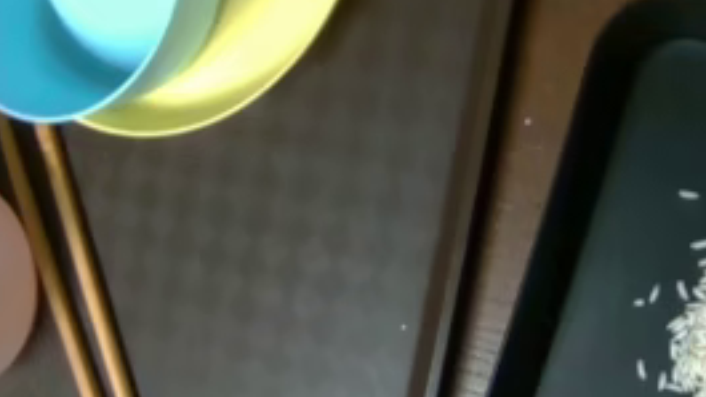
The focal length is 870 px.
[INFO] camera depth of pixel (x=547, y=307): 296 mm.
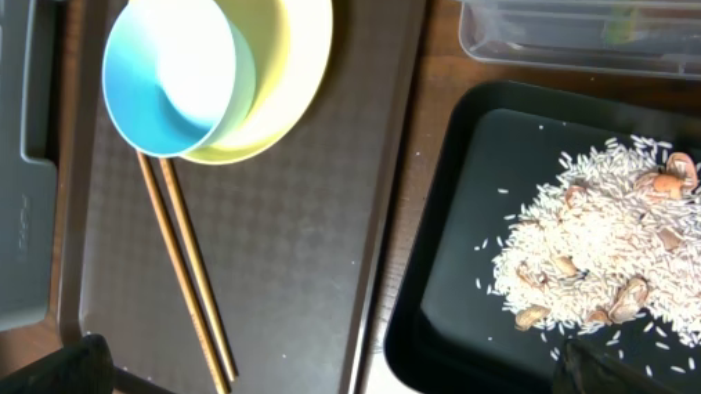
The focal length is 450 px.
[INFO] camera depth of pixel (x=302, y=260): 332 mm.
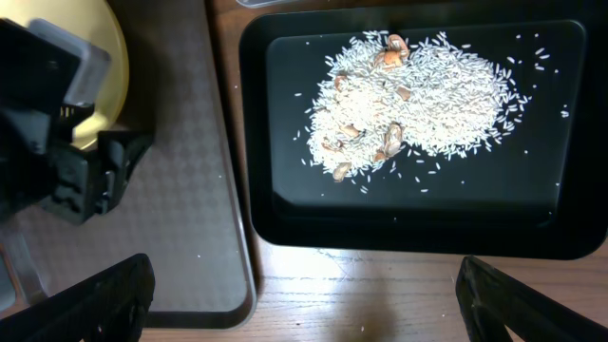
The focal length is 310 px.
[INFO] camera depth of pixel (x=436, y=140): 261 mm.
